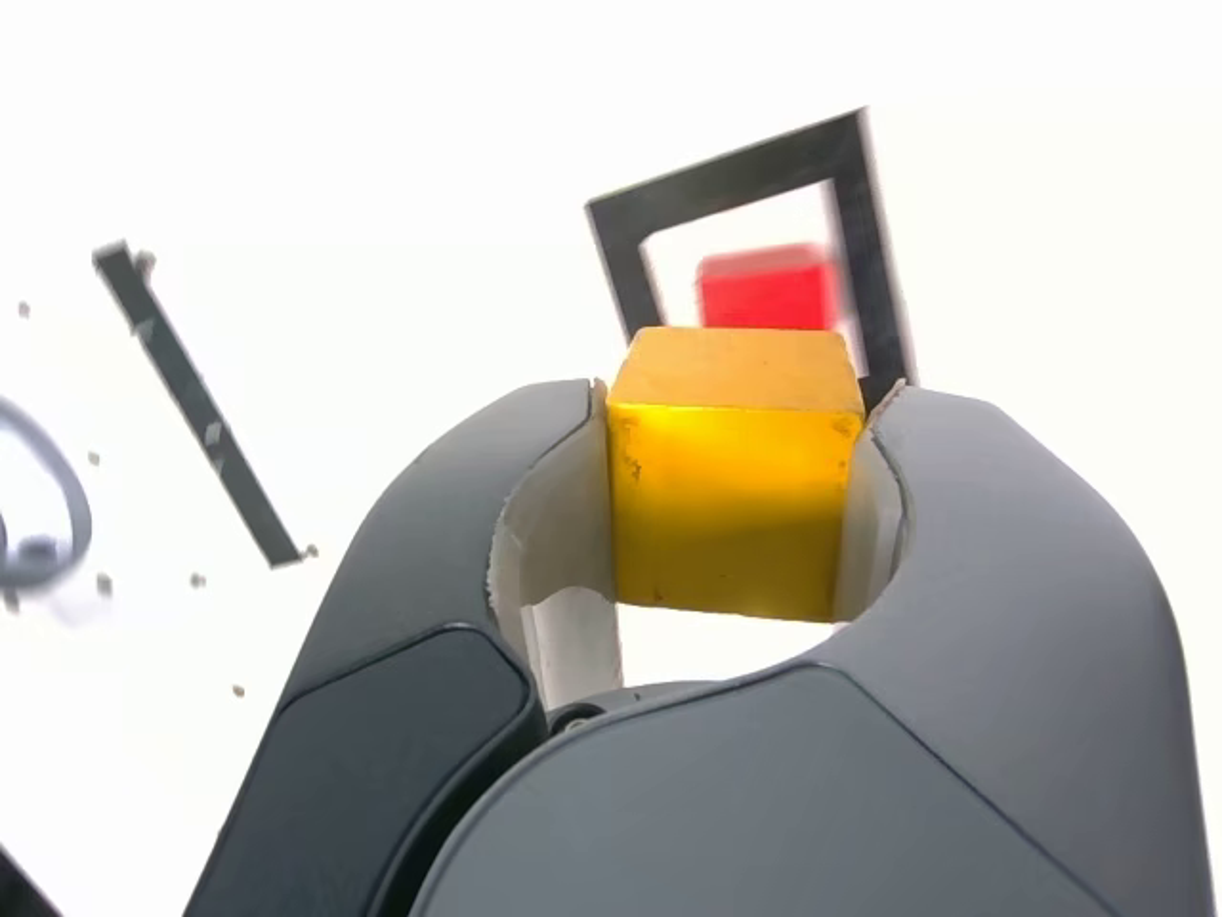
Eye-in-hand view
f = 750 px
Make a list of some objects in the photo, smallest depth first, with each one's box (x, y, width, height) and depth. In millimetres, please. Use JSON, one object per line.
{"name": "black square frame", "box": [586, 109, 330, 300], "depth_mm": 241}
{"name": "black flat bar", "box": [94, 243, 208, 324], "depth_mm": 296}
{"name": "gray ring", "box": [0, 397, 92, 195], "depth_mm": 340}

